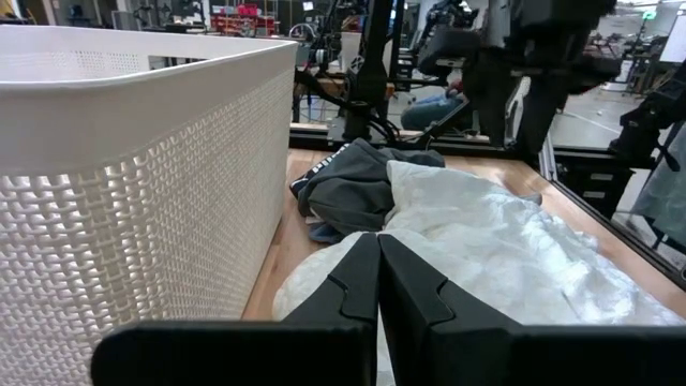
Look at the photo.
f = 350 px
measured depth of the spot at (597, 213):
56.6 cm
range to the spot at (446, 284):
7.2 cm
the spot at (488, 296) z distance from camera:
24.5 cm
